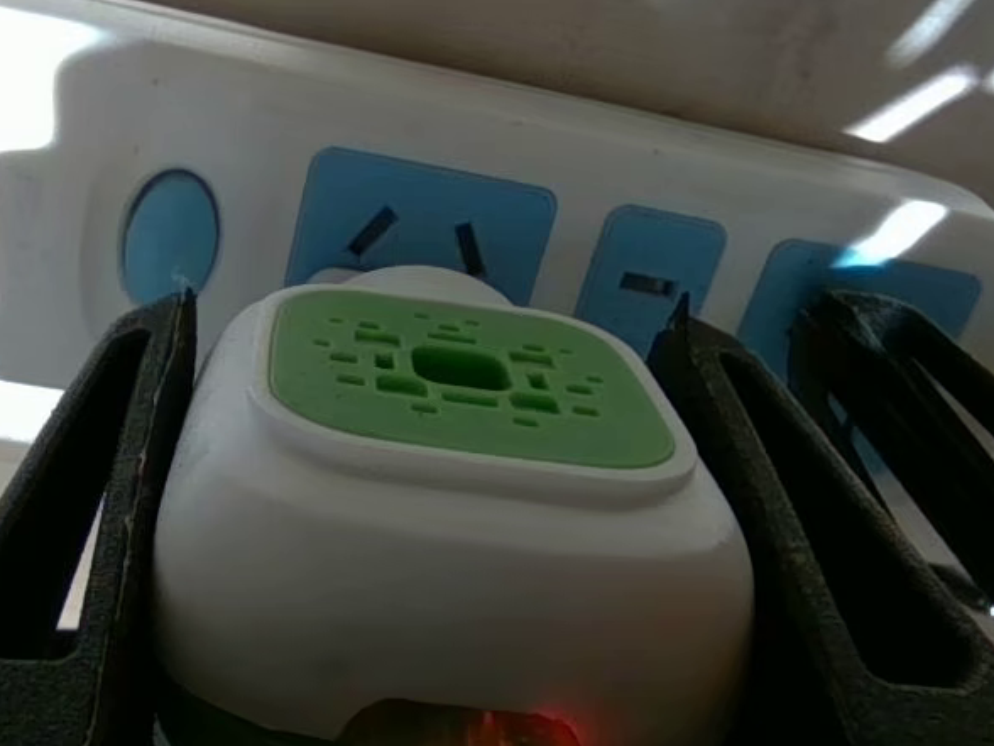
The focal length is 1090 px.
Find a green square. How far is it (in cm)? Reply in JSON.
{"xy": [457, 378], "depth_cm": 9.0}
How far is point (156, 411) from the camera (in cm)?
9.5
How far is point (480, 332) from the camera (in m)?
0.09
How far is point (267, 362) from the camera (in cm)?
8.6
